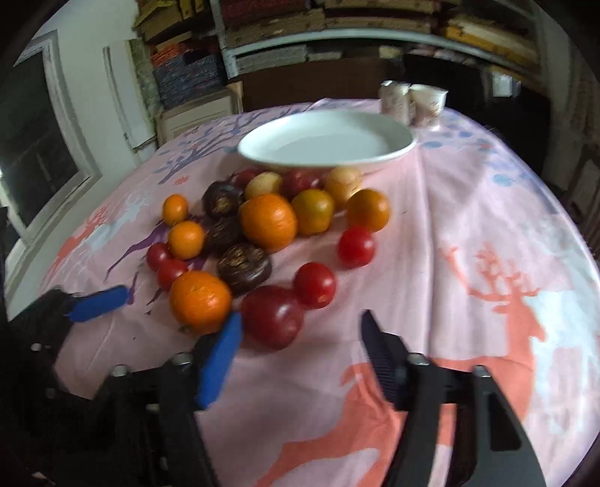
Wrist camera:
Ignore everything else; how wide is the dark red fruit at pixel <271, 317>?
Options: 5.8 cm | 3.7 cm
3.7 cm
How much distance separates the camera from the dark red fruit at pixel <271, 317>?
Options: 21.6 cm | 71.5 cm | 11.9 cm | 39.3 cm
11.9 cm
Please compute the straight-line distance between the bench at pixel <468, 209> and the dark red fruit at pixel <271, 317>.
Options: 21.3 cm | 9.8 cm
21.3 cm
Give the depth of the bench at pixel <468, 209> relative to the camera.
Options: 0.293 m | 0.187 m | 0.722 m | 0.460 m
0.187 m
